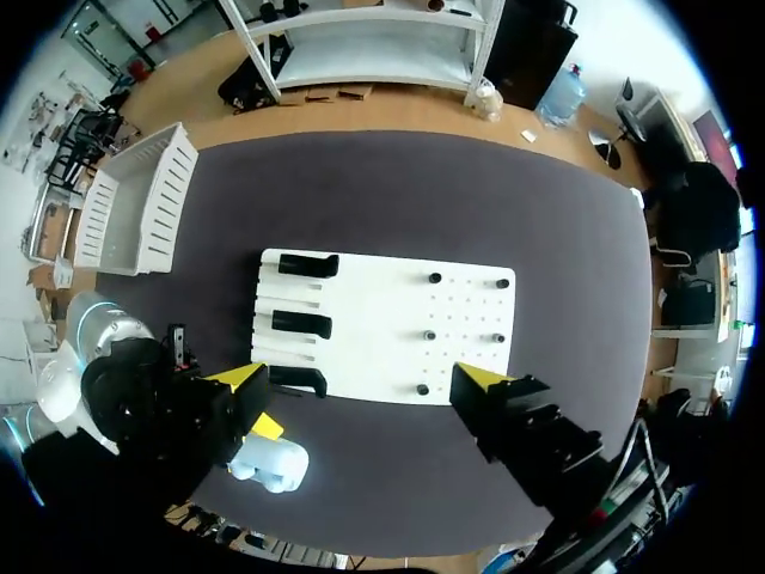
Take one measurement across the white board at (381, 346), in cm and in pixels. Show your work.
Physical size ≈ 15.6 cm
Edge pixels: (377, 400), (388, 258)
Size in pixels = √((388 − 377)² + (400 − 258)²) = 142 px
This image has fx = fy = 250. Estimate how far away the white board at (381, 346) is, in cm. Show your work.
Depth = focal length × physical size ÷ size in pixels = 250 × 15.6 ÷ 142 = 27.5 cm
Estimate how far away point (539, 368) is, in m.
0.248
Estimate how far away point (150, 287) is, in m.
0.301
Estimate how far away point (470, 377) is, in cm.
8.7
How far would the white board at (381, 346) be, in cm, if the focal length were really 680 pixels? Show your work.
Depth = focal length × physical size ÷ size in pixels = 680 × 15.6 ÷ 142 = 74.7 cm
